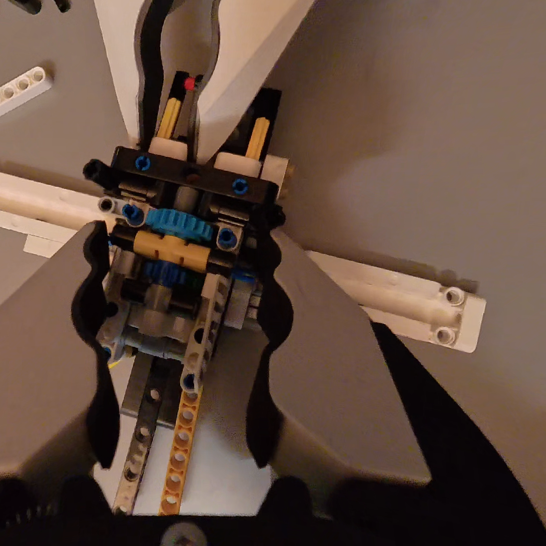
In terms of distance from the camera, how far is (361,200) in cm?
18.3

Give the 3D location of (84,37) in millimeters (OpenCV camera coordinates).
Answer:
(-87, -108, 171)

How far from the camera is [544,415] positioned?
19.0 cm

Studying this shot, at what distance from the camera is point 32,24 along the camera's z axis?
0.555ft

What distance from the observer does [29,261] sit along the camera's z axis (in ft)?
0.569

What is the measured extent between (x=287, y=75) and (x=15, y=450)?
0.172m

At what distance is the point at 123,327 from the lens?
124 millimetres

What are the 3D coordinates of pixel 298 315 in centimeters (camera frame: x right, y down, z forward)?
(0.5, 1.0, 9.8)

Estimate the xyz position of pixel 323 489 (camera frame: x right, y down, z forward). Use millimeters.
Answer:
(7, 35, 69)

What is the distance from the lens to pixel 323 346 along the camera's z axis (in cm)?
9.0

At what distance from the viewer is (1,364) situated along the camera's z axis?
7.1 centimetres

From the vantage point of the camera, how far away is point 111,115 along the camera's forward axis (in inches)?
6.84

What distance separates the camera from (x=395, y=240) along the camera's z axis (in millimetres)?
184
